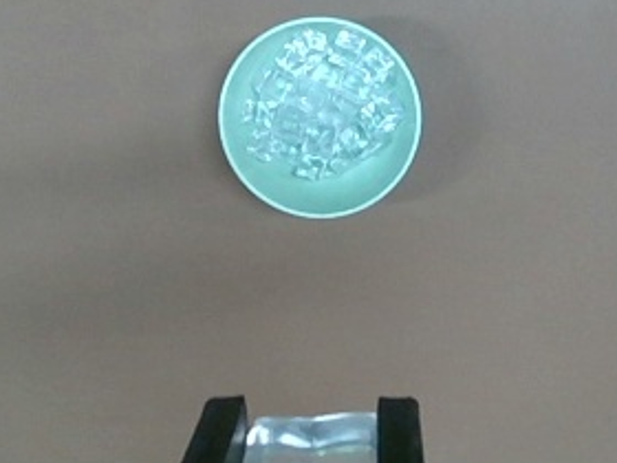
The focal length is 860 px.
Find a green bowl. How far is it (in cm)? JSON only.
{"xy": [329, 197], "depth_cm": 59.2}
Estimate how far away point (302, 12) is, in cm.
60.4
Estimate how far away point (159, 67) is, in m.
0.612
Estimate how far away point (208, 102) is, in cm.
61.4
